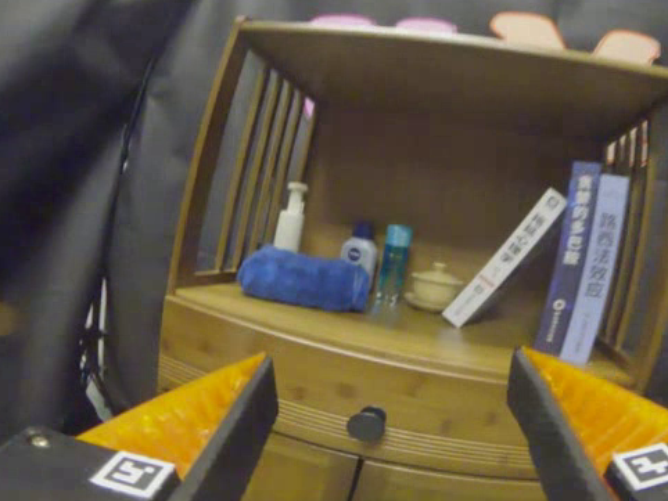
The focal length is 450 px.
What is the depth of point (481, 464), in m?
0.384
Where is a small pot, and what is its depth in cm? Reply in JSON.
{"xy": [437, 284], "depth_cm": 66.5}
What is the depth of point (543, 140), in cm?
78.1
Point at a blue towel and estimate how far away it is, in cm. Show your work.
Location: (290, 277)
Endpoints: (240, 267), (368, 291)
Apparent size = sqrt((368 - 240)^2 + (291 - 267)^2) = 130 px
Physical size ≈ 17.0 cm
Depth = focal length * physical size / apparent size = 450 * 17.0 / 130 = 58.8 cm
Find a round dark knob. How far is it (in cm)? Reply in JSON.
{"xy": [369, 420], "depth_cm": 39.0}
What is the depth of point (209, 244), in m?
0.834
